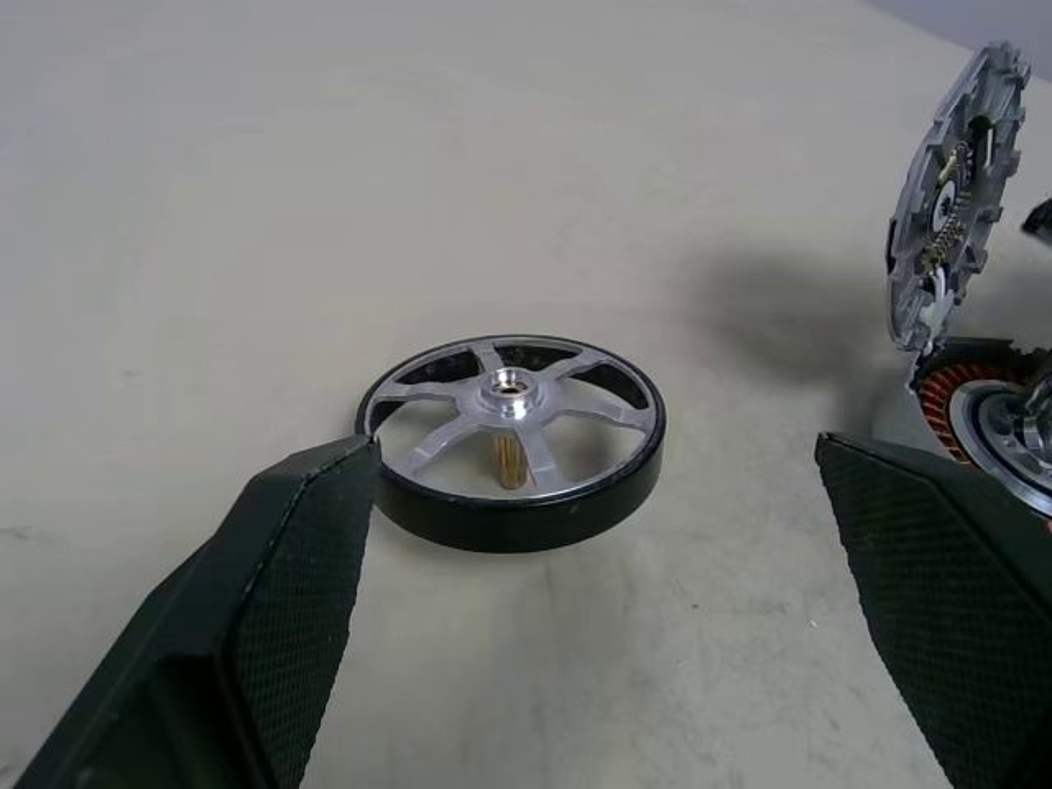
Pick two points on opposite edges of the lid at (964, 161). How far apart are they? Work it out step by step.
True span ≈ 8.5 cm
Edge pixels: (902, 347), (1004, 43)
Span in pixels = √((1004 - 902)² + (347 - 43)²) = 321 px
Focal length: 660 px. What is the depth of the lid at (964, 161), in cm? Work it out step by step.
Depth = focal length × true span / span in pixels = 660 × 8.5 / 321 = 17.5 cm
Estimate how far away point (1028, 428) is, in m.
0.194
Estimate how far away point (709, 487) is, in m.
0.186
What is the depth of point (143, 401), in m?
0.183
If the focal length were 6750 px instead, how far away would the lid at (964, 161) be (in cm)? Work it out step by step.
Depth = focal length × true span / span in pixels = 6750 × 8.5 / 321 = 178.7 cm
